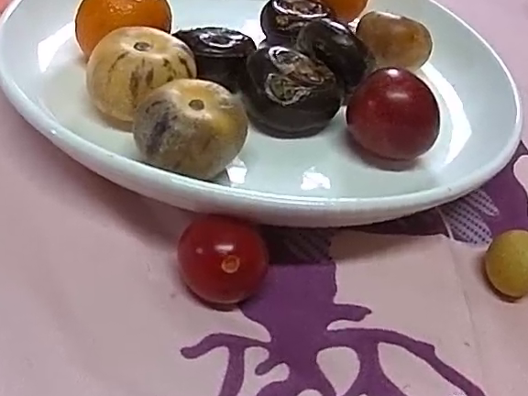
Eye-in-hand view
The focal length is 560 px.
Operator: relative to the red tomato at pixel (223,254), is the white oval plate at pixel (319,180) left or right in the picture?
Robot: right
Operator: Across the image, toward the white oval plate at pixel (319,180), which way does the orange at pixel (115,5) need to go? Left or right?
Robot: right
Operator: Would you say the red tomato at pixel (223,254) is narrower than 1.3cm? (Y/N)
Robot: N
Operator: In image coordinates, must the white oval plate at pixel (319,180) move up or down to reach the orange at pixel (115,5)?
Robot: up
Operator: Down or up in the picture: which way must the white oval plate at pixel (319,180) go to end up at the red tomato at pixel (223,254)?
Robot: down
